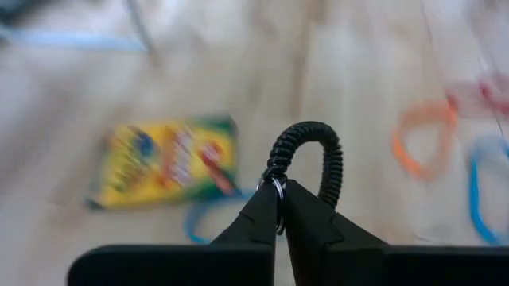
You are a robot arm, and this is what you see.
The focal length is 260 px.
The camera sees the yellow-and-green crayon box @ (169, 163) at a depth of 7.8 inches.
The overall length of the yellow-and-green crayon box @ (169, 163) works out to 4.5 inches.
